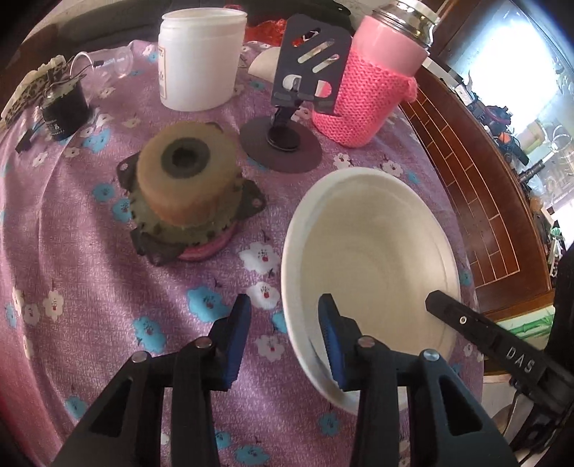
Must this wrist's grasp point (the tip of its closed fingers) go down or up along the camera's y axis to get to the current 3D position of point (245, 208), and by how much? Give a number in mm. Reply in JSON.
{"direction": "up", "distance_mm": 50}

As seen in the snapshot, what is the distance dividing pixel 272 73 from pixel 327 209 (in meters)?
0.236

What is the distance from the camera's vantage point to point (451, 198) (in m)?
0.649

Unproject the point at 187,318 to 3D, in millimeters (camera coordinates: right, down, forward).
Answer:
(-59, 46, 119)

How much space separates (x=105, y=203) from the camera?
0.405ft

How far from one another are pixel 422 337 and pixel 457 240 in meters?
0.163

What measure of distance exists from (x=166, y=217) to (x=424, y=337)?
0.166 meters

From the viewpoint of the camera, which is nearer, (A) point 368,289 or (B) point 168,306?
(B) point 168,306

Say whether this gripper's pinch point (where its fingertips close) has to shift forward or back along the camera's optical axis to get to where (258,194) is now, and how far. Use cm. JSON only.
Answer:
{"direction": "back", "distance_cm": 3.1}

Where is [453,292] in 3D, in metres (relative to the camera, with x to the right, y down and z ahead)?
(0.125, 0.037, 0.125)

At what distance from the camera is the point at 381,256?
0.164 meters

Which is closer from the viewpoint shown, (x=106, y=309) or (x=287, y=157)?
(x=106, y=309)

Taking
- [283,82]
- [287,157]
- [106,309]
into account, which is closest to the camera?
[106,309]

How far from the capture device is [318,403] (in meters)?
0.120

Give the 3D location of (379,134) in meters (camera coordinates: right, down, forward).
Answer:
(0.126, -0.144, 0.251)

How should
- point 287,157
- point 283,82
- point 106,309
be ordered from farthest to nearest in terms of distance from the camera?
point 287,157
point 283,82
point 106,309

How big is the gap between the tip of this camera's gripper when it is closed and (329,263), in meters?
0.042

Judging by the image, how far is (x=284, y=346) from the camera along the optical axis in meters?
0.130

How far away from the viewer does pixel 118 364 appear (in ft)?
0.302

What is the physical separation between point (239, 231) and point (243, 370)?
0.092m

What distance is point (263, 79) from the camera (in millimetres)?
239

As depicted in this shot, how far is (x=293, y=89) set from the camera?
0.141m

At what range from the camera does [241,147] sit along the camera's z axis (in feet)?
0.596

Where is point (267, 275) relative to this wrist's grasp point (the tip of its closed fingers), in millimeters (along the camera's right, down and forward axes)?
(-12, -13, 13)

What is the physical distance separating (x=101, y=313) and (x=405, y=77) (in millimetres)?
297

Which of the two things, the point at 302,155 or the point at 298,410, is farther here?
the point at 302,155

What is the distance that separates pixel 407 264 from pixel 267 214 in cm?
11.7
